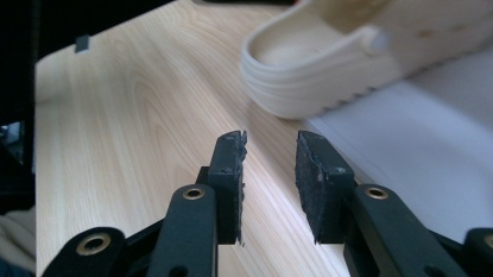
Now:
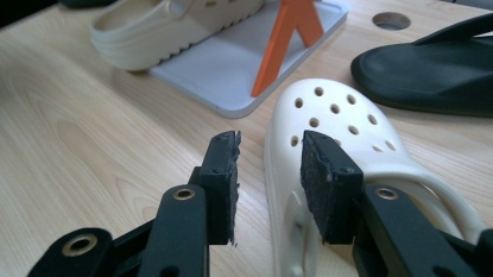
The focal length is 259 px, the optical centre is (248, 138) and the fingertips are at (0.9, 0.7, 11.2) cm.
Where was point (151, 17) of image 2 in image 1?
[337, 52]
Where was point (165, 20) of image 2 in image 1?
[353, 58]
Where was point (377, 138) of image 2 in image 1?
out of view
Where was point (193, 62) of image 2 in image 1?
[365, 115]
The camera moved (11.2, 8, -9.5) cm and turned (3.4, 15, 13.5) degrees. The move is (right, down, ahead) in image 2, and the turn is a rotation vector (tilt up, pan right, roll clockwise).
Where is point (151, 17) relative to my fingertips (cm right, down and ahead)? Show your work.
Match in image 1: (337, 52)
Lens distortion: small
Without the rotation = (337, 52) rotated by (-3.4, -15, -13.5) degrees = (247, 62)
Parallax in x = 247 − 151 = 96 px
Pixels from centre = 247 − 248 = -1 px
Depth = (focal length × move right − pixels from centre × move ahead) ÷ parallax = (259 × 11.2 − (-1) × (-9.5)) ÷ 96 = (2900.8 − 9.5) ÷ 96 = 2891.3 ÷ 96 = 30.1 cm
Right of the camera ≈ -11.4 cm
Down from the camera ≈ -14.2 cm
From the fingertips = (right, down, depth) − fingertips = (-11.4, -14.2, 30.1) − (0.9, 0.7, 11.2) = (-12.3, -14.9, 18.9) cm
Would the fingertips close on that exact spot? no
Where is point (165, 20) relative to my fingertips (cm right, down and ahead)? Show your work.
Match in image 1: (353, 58)
Lens distortion: small
Without the rotation = (353, 58) rotated by (-3.4, -15, -13.5) degrees = (262, 66)
Parallax in x = 262 − 165 = 97 px
Pixels from centre = 262 − 248 = 14 px
Depth = (focal length × move right − pixels from centre × move ahead) ÷ parallax = (259 × 11.2 − 14 × (-9.5)) ÷ 97 = (2900.8 − (-133)) ÷ 97 = 3033.8 ÷ 97 = 31.3 cm
Right of the camera = (x − centre x) × depth ÷ focal length = (165 − 248) × 31.3 ÷ 259 = -10.0 cm
Down from the camera = (y − centre y) × depth ÷ focal length = (20 − 138) × 31.3 ÷ 259 = -14.3 cm
From the fingertips = (right, down, depth) − fingertips = (-10.0, -14.3, 31.3) − (0.9, 0.7, 11.2) = (-10.9, -15.0, 20.1) cm
Would the fingertips close on that exact spot? no
